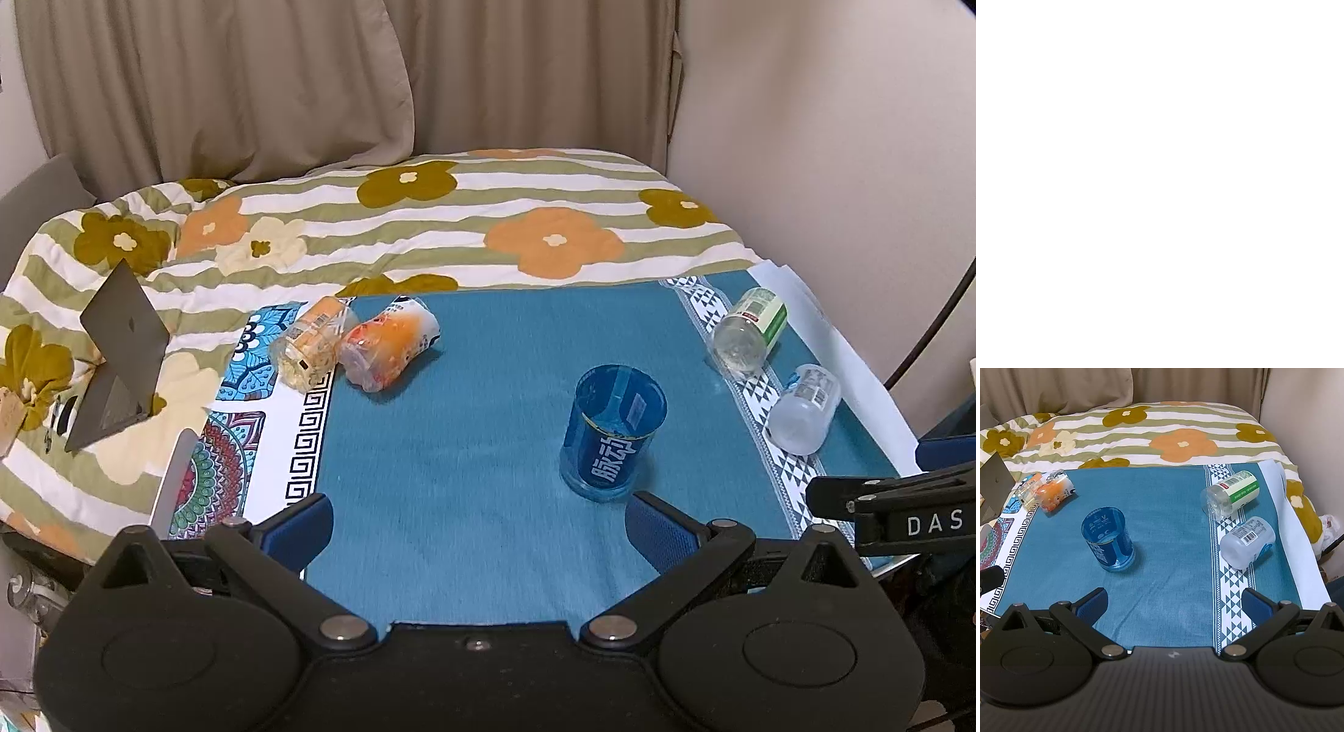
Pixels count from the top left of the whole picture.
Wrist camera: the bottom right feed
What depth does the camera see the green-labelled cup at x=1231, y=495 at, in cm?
Its depth is about 33.3 cm.
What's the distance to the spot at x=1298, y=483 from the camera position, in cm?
The depth is 57.0 cm.
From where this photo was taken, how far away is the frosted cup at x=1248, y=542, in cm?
The frosted cup at x=1248, y=542 sits about 28.0 cm away.
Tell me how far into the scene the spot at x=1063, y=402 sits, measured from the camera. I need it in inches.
Close to 47.0 in.
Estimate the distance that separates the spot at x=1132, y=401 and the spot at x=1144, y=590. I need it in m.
Close to 1.249 m.
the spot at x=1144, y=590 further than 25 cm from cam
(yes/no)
yes
